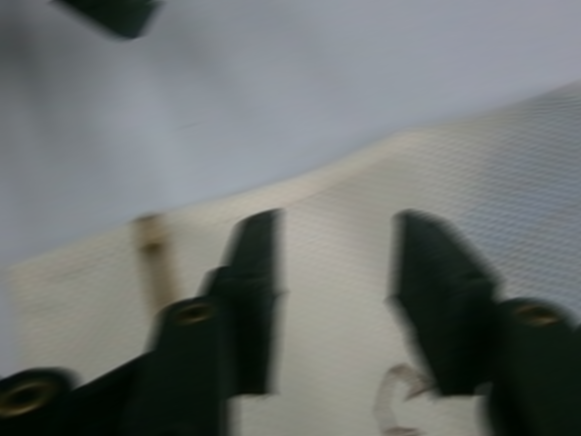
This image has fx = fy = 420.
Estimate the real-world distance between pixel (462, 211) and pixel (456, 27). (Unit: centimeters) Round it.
16 cm.

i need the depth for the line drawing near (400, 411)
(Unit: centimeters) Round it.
19 cm.

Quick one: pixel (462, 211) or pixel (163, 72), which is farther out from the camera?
Pixel (163, 72).

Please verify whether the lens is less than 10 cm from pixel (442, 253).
Yes.

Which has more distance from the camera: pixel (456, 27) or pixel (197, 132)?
Pixel (456, 27).

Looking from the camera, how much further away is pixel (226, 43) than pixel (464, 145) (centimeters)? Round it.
6 cm.

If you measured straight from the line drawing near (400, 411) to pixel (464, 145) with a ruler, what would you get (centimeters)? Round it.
13 cm.

